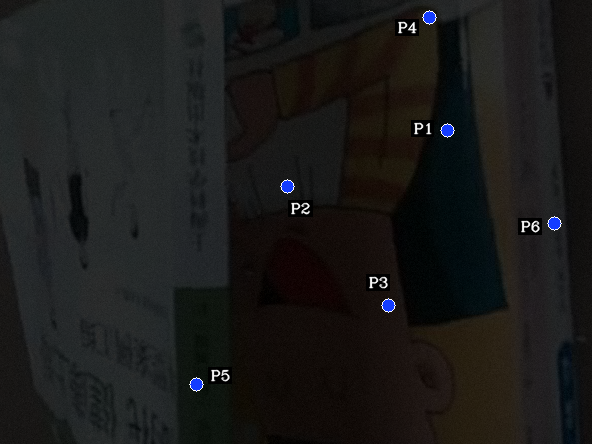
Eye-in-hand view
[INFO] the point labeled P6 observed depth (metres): 0.182
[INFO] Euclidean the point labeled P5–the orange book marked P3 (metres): 0.083
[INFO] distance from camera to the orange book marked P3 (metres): 0.190
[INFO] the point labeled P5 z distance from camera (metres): 0.117
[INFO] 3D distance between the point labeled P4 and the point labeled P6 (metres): 0.054
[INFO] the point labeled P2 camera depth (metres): 0.205
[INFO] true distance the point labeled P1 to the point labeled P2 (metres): 0.048
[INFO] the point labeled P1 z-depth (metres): 0.173
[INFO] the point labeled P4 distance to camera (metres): 0.172
